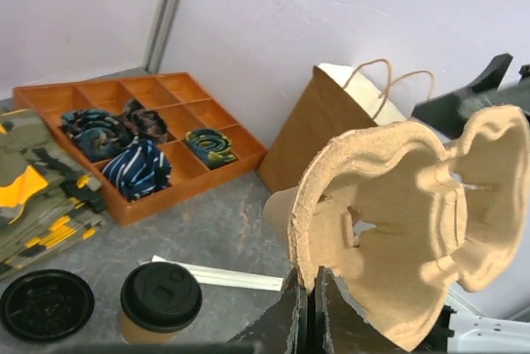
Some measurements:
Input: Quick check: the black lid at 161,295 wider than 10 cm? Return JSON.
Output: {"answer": false}
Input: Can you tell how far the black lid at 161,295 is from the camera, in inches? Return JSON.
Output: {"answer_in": 16.6}
